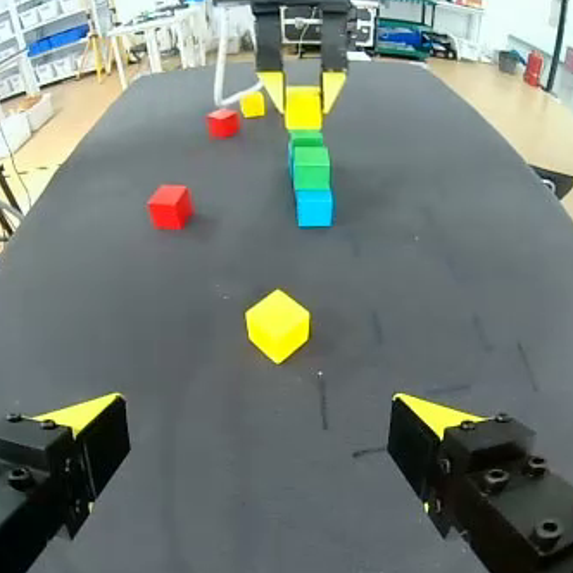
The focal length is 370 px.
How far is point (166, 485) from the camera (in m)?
0.183
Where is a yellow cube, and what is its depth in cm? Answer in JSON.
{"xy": [278, 323], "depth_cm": 22.4}
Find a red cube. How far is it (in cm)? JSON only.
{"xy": [170, 206], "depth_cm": 32.0}
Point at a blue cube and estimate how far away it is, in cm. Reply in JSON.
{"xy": [313, 202], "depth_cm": 31.5}
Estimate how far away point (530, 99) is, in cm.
264.4
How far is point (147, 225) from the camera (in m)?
0.349
